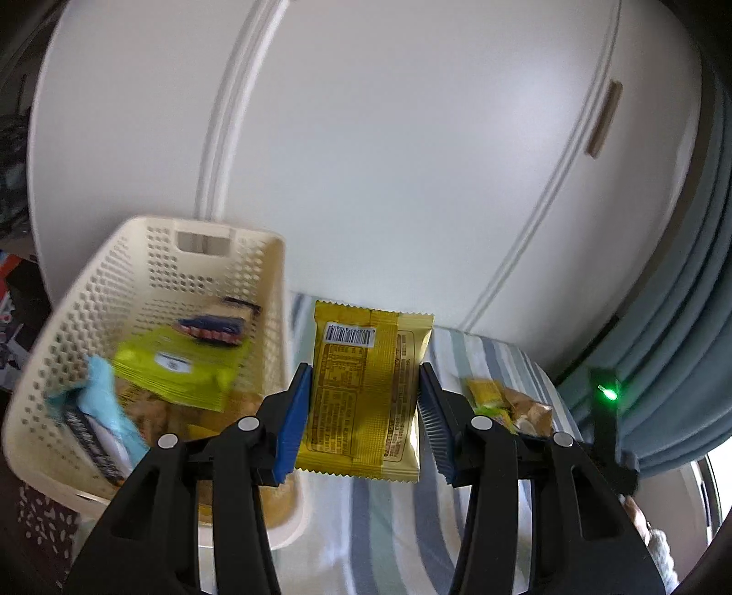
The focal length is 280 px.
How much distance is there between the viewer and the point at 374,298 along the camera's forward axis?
42.4 centimetres

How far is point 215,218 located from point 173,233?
71 mm

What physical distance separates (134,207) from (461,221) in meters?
0.459

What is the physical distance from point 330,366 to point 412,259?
0.991 feet

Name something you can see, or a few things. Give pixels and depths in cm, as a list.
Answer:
- yellow packet [366, 394]: 10.6 cm
- basket [137, 275]: 25.7 cm

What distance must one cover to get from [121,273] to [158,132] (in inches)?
7.01

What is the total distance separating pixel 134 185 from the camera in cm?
26.2

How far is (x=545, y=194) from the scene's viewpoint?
33.5cm

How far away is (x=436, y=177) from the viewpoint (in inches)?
12.51

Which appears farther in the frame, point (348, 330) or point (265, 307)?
point (265, 307)

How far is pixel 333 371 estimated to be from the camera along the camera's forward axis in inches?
4.34

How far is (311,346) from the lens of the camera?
335 millimetres

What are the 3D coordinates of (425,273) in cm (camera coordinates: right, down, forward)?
(9.1, -4.0, 40.5)

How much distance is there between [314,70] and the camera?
0.740 feet

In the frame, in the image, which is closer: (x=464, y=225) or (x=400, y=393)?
(x=400, y=393)

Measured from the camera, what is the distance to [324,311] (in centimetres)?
12.1

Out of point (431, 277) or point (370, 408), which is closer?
point (370, 408)

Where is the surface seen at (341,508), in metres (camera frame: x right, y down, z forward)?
(-0.019, 0.178, 0.194)
